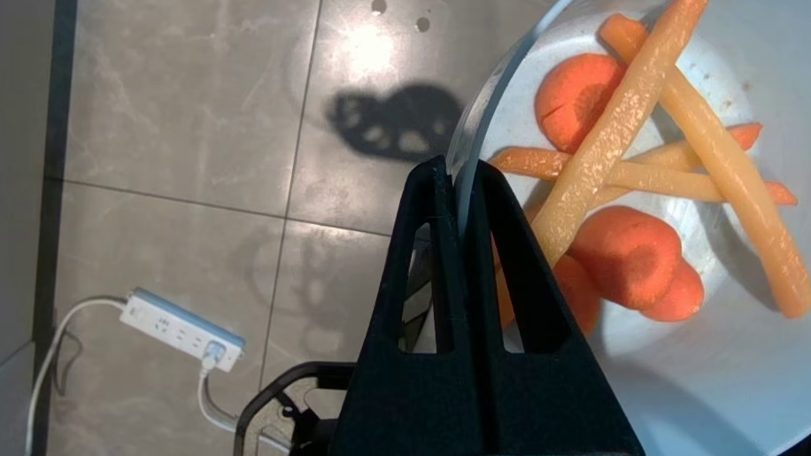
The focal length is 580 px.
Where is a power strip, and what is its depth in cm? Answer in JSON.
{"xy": [154, 316], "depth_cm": 97.3}
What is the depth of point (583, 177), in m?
0.134
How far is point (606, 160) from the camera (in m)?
0.134
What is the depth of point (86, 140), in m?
0.931
